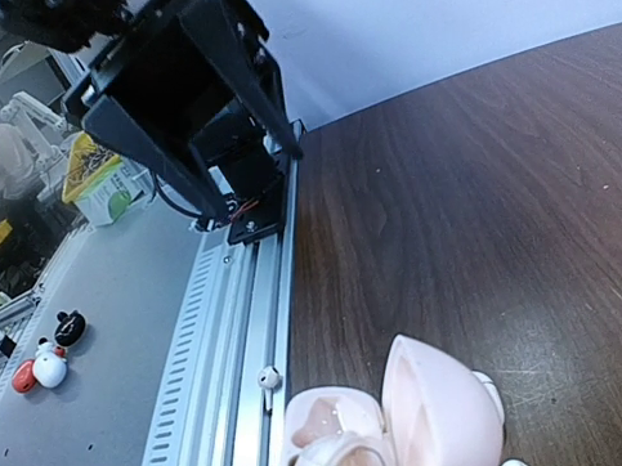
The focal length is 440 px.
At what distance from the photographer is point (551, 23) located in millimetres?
599

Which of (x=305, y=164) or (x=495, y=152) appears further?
(x=305, y=164)

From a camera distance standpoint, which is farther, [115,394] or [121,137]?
[115,394]

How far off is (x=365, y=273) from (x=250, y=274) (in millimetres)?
127

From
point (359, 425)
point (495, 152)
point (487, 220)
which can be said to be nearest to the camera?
point (359, 425)

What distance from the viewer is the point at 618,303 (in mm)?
227

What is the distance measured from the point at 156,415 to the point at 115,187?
0.553m

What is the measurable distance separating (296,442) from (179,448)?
0.873 ft

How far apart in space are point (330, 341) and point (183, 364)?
144 mm

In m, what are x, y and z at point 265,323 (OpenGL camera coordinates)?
(-0.039, -0.077, -0.366)

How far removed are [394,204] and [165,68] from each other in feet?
0.917

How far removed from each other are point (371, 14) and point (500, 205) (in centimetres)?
41.7

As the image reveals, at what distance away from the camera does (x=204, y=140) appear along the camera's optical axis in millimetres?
469

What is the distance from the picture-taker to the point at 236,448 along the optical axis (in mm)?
276

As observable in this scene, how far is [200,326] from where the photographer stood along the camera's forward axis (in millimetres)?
401

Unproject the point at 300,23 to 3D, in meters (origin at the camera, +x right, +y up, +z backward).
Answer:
(-0.018, 0.324, -0.626)

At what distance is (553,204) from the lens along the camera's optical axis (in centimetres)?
32.0

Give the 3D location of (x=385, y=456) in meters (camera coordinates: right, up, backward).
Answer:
(0.013, -0.040, -0.071)

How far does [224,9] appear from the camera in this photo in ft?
0.526

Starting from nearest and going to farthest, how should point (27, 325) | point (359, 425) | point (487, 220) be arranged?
point (359, 425)
point (487, 220)
point (27, 325)

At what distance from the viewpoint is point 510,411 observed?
0.701ft

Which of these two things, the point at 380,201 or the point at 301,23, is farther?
the point at 301,23

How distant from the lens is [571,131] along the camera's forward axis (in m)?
0.381
